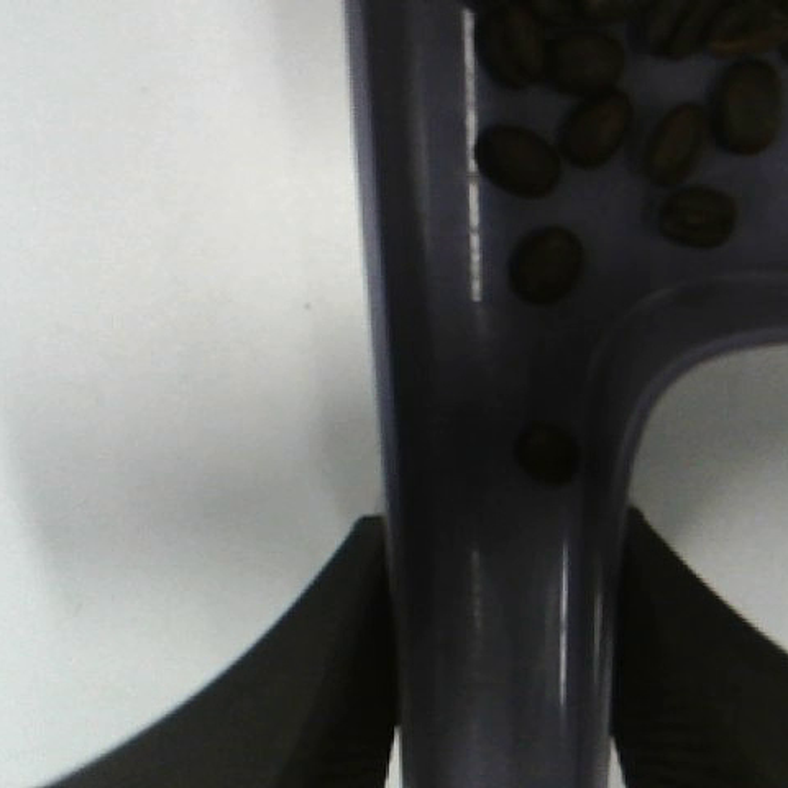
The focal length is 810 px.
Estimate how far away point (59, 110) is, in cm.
11.6
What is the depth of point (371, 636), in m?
0.096
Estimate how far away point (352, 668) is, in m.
0.084
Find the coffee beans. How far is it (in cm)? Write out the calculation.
Location: (598, 122)
Edges: (568, 157), (627, 98)
Size in pixels = sqrt((627 - 568)**2 + (157 - 98)**2) = 83 px
Actual size ~ 1.2 cm
Distance from the camera = focal length * actual size / size in pixels = 810 * 1.2 / 83 = 11.7 cm
